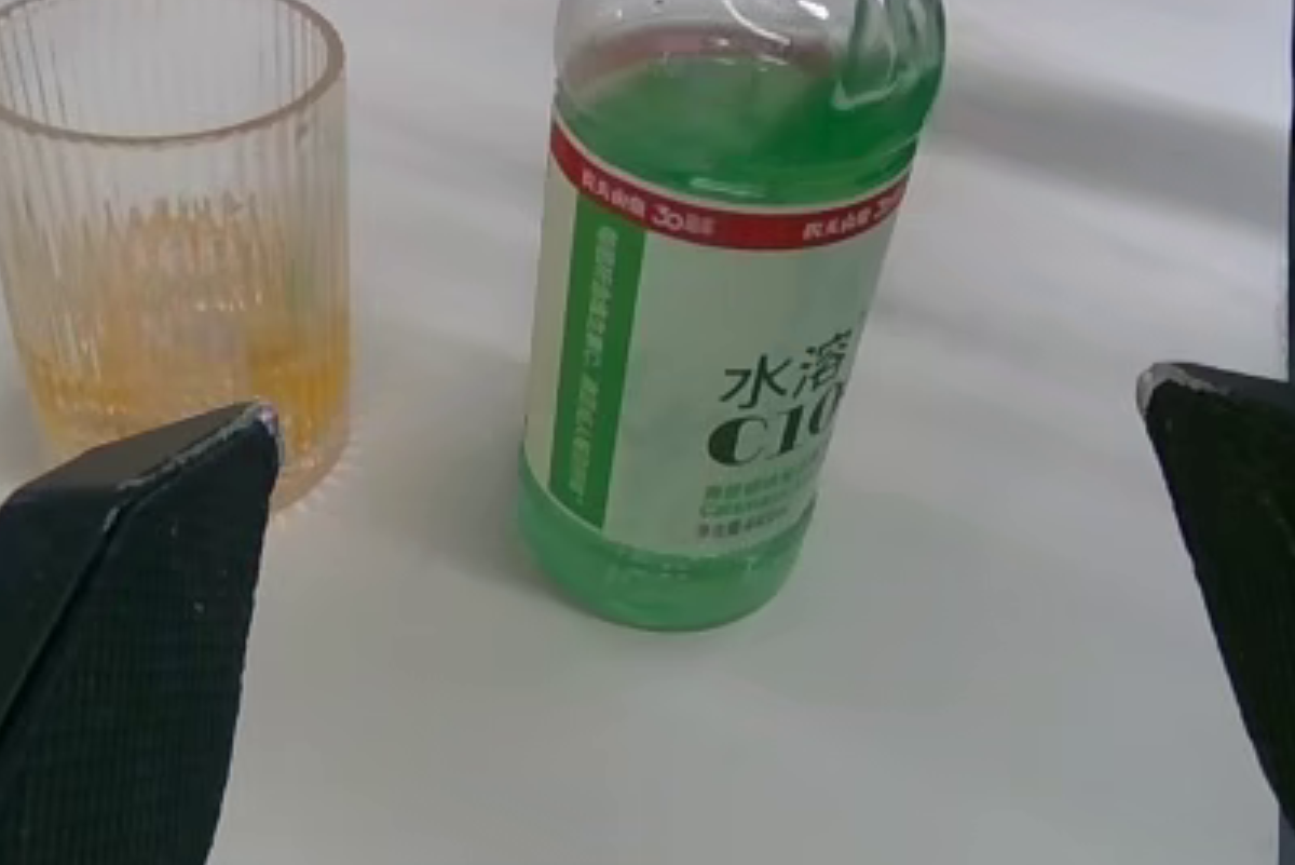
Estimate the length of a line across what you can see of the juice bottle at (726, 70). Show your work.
True size ≈ 5.9 cm
Endpoints: (557, 52), (937, 93)
Size in pixels = √((937 - 557)² + (93 - 52)²) = 382 px
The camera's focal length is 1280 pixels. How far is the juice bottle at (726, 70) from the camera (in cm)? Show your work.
Depth = focal length · true size / size in pixels = 1280 · 5.9 / 382 = 19.8 cm
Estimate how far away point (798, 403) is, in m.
0.22
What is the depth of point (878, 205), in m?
0.20
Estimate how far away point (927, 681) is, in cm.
25.0
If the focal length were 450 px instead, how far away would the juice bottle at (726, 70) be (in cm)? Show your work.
Depth = focal length · true size / size in pixels = 450 · 5.9 / 382 = 7.0 cm
